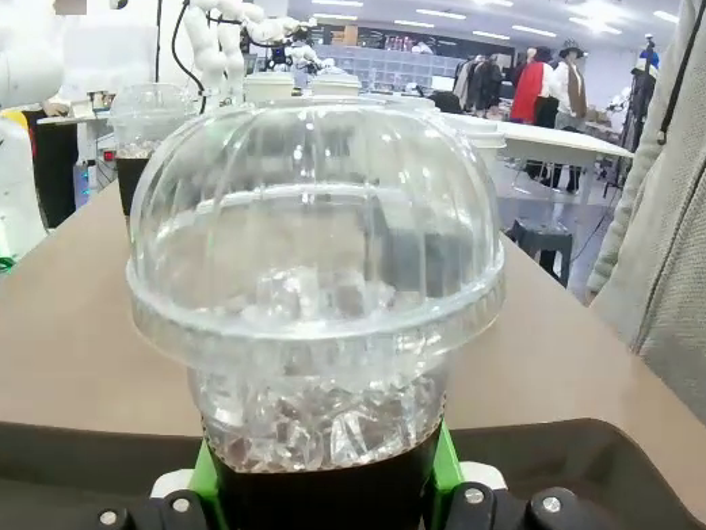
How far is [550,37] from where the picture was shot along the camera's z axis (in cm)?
572.7

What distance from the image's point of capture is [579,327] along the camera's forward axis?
1.310 feet

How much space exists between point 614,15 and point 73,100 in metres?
6.42

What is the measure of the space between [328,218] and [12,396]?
0.30 m

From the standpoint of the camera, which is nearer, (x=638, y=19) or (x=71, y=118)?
(x=71, y=118)

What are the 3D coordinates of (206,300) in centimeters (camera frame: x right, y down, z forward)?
(-2.6, 0.6, 8.4)

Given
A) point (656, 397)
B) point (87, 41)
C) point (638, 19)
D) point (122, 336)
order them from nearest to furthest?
1. point (656, 397)
2. point (122, 336)
3. point (87, 41)
4. point (638, 19)

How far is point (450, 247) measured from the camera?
89mm

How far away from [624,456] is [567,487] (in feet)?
0.12

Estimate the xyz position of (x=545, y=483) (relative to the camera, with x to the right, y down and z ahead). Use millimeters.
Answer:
(102, 117, 231)

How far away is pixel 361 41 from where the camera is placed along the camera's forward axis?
585.4cm

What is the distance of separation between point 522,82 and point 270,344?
618.9 cm

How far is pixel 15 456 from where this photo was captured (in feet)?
0.66

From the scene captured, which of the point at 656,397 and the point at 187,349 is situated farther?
the point at 656,397

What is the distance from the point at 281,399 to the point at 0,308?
0.41 meters

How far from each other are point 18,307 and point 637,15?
7.26 m

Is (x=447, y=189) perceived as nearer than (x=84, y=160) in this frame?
Yes

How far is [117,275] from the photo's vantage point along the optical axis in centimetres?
44.2

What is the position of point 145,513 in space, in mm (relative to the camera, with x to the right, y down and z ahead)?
(-49, 56, 96)

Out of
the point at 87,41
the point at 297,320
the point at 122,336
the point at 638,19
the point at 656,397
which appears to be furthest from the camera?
the point at 638,19

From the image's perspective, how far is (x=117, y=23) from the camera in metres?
2.13

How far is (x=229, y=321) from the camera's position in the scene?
0.269 ft

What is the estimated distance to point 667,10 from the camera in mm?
4638
